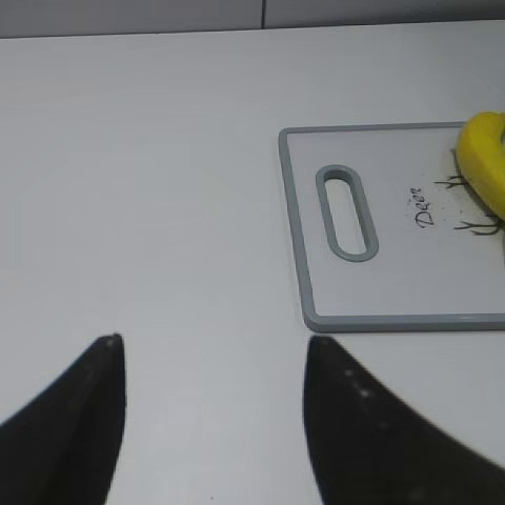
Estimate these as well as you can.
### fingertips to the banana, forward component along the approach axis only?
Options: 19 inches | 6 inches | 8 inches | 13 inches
13 inches

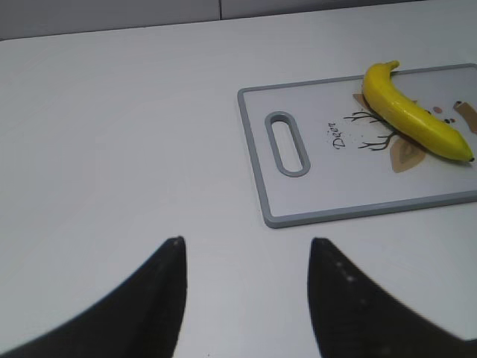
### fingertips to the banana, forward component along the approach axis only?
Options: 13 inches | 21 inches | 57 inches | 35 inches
13 inches

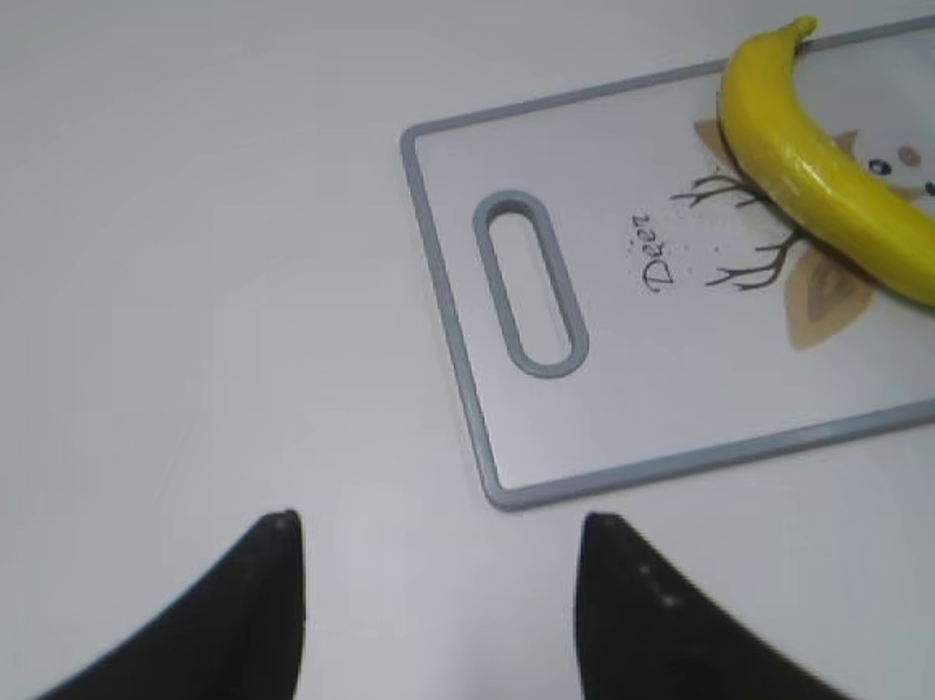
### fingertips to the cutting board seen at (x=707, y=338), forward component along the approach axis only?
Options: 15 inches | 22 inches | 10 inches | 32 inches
10 inches

